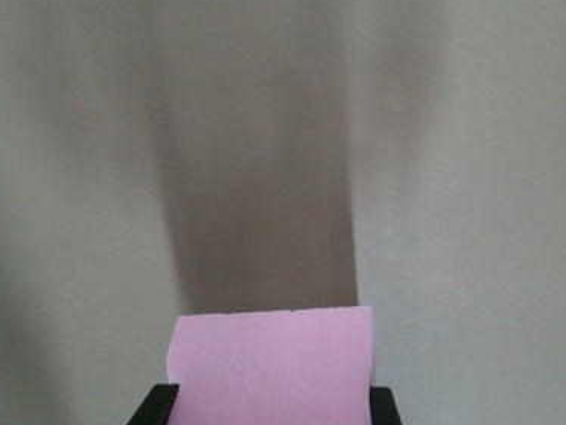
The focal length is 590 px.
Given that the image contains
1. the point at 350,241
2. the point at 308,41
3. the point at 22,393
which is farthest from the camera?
the point at 22,393

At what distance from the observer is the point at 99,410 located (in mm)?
241

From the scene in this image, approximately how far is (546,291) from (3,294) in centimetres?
20.4

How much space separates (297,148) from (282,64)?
0.093ft

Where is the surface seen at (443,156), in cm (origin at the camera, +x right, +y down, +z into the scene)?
(5.5, -1.9, 20.0)

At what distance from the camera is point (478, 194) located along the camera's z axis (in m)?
0.204

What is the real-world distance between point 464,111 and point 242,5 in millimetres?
80

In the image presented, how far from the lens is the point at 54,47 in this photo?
0.636ft

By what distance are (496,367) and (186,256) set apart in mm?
128

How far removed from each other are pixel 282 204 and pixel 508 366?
0.362ft

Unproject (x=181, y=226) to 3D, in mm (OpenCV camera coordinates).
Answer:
(-36, 5, 213)

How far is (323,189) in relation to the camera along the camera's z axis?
8.11 inches

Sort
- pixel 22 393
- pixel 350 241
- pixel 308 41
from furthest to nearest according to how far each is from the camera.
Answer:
pixel 22 393 → pixel 350 241 → pixel 308 41

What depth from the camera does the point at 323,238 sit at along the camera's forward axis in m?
0.212

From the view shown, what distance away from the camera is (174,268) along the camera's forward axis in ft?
0.717

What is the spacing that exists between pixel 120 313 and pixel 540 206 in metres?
0.159

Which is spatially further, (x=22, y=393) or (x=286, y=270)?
(x=22, y=393)

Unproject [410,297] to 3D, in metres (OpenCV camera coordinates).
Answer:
(0.048, 0.032, 0.219)

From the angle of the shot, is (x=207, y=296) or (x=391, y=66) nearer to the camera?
(x=391, y=66)

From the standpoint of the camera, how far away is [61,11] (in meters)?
0.190

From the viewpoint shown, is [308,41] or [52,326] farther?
[52,326]

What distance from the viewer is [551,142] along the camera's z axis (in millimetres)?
197

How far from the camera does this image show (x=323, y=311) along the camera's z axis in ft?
0.631
